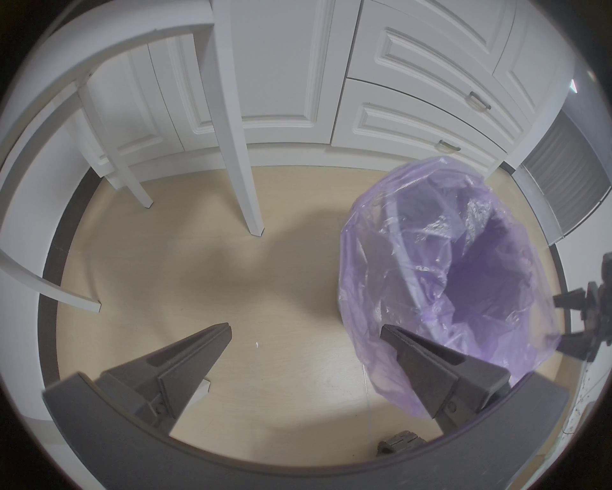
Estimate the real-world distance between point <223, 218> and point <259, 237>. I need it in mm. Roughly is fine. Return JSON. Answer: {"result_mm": 111}
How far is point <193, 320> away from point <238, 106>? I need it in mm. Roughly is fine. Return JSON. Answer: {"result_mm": 353}
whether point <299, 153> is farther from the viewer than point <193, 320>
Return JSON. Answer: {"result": true}
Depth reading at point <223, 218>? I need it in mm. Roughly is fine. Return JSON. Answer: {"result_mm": 373}
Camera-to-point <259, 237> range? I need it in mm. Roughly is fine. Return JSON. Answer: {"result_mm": 359}
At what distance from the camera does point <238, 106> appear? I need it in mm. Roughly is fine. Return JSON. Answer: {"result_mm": 138}
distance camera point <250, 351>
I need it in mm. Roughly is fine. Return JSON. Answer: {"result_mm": 256}
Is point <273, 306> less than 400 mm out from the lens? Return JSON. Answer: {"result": true}
